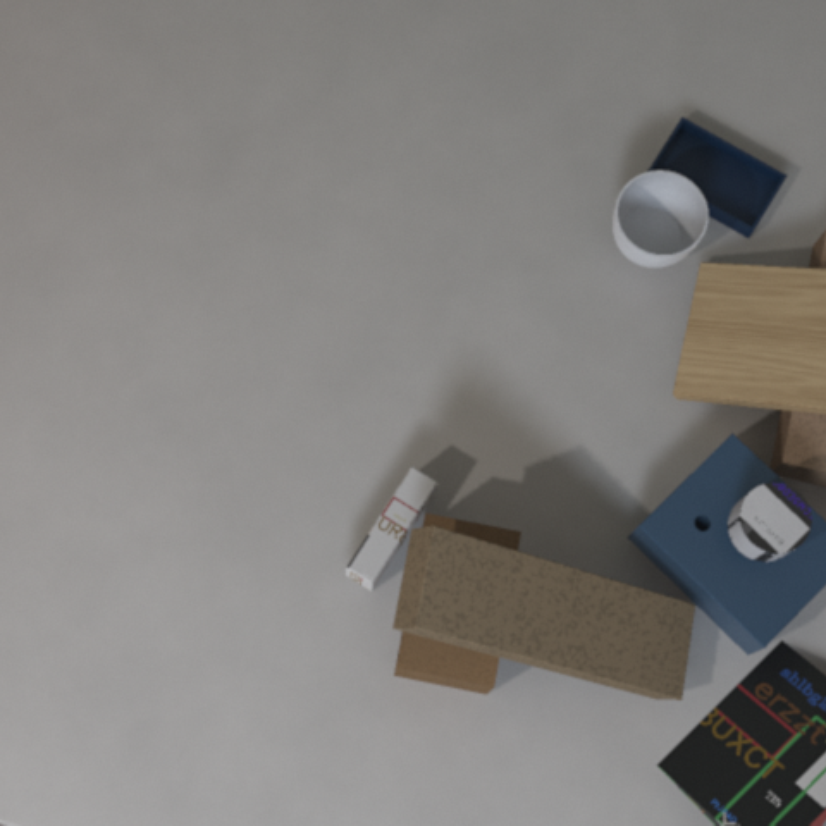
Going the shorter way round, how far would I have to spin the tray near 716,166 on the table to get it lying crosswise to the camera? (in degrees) 32°
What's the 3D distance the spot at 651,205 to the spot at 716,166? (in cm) 4.5 centimeters
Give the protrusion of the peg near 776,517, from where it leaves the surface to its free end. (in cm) 2.5 centimeters
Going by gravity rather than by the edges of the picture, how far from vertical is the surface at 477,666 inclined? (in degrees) 90°
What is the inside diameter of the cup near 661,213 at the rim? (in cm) 4.6 centimeters
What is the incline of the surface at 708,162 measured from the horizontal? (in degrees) 0°
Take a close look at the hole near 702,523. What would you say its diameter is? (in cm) 0.8 centimeters
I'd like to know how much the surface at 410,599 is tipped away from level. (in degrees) 62°
